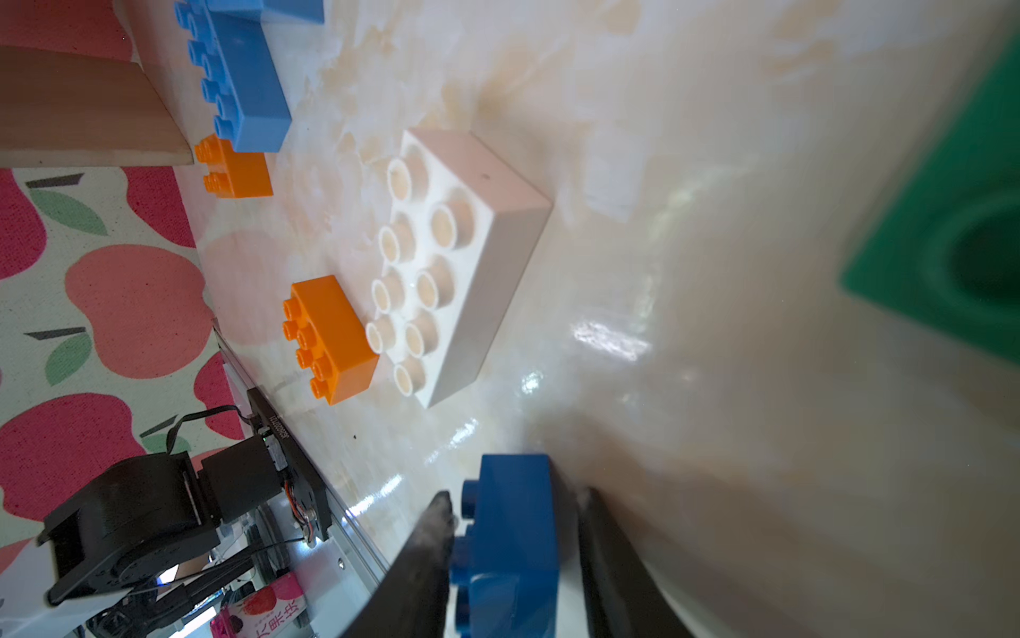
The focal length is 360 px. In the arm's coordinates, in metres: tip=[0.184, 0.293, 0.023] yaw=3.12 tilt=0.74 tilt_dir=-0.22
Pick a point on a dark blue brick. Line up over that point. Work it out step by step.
Dark blue brick: pixel (510, 541)
Spot straight below the gripper: (544, 484)
Error right in the picture ~ 0.009 m (measured parallel to the ground, though from here the point appears left of the landing spot)
Error up in the picture ~ 0.007 m (measured parallel to the ground, though from here the point appears below the landing spot)
Picture right, in the arm's axes = (cos(yaw), sin(yaw)) = (cos(3.12), sin(3.12)) = (-1.000, 0.022)
Picture up, in the arm's axes = (-sin(yaw), cos(yaw)) = (-0.022, -1.000)
Move = error right * picture right + error up * picture up = 0.009 * (-1.000, 0.022) + 0.007 * (-0.022, -1.000) = (-0.009, -0.007) m
New position = tip + move = (0.184, 0.293) + (-0.009, -0.007) = (0.175, 0.286) m
Length of the move = sqrt((-0.009)**2 + (-0.007)**2) = 0.011 m
Lined up before the move (within 0.02 m)? 0.011 < 0.02, so yes
